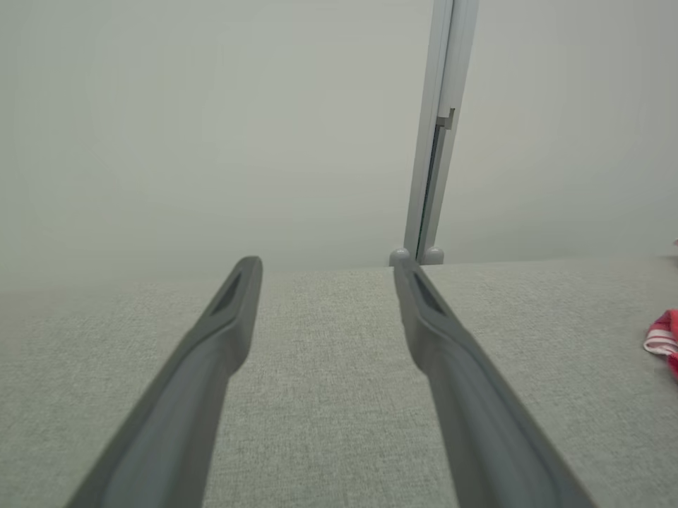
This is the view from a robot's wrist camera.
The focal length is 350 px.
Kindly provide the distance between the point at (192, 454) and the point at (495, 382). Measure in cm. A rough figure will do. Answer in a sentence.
The segment joining the point at (192, 454) and the point at (495, 382) has a length of 6 cm.
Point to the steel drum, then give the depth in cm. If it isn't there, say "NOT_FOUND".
NOT_FOUND
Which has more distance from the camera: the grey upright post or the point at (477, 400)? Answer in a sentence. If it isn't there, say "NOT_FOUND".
For the point at (477, 400) versus the grey upright post, the deeper object is the grey upright post.
